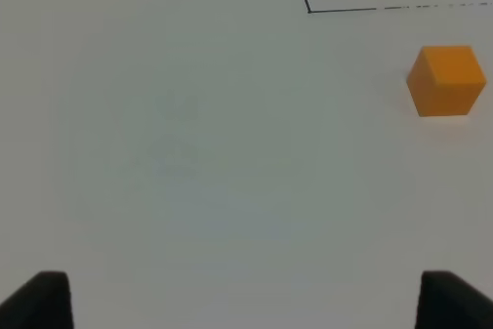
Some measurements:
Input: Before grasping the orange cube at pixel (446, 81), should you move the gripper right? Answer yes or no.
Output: Yes.
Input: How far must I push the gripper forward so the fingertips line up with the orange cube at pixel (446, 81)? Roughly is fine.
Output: 13in.
